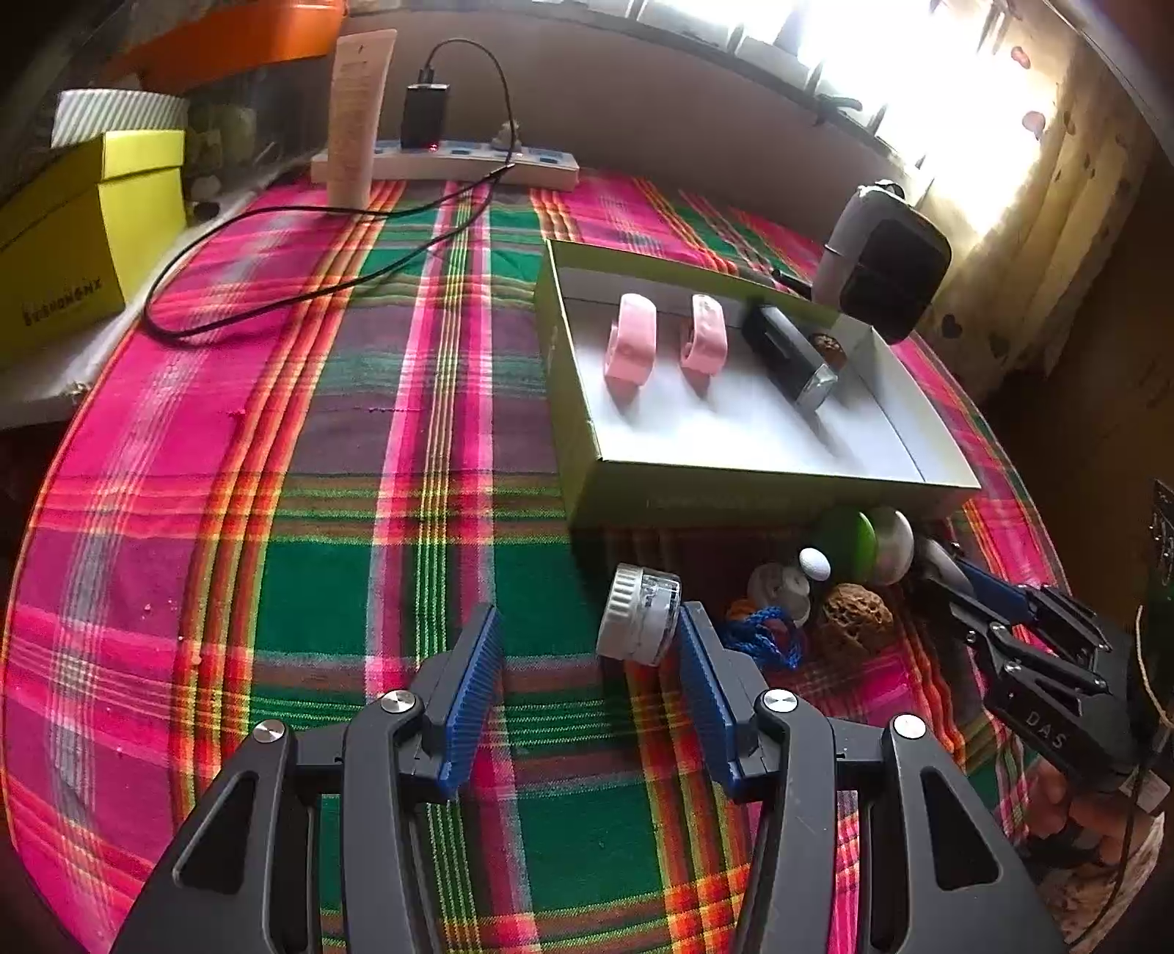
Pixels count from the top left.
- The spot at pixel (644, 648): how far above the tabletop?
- roughly 0.7 inches
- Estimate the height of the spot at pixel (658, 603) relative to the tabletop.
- roughly 1.0 inches
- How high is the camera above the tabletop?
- roughly 5.1 inches
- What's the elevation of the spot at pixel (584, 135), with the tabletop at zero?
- roughly 1.2 inches
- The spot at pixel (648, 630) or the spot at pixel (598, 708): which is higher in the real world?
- the spot at pixel (648, 630)
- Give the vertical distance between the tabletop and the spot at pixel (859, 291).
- roughly 1.7 inches
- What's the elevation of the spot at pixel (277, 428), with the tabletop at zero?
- roughly 0.0 inches
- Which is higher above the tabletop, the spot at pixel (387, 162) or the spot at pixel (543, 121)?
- the spot at pixel (543, 121)
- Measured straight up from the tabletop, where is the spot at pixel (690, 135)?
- roughly 2.8 inches
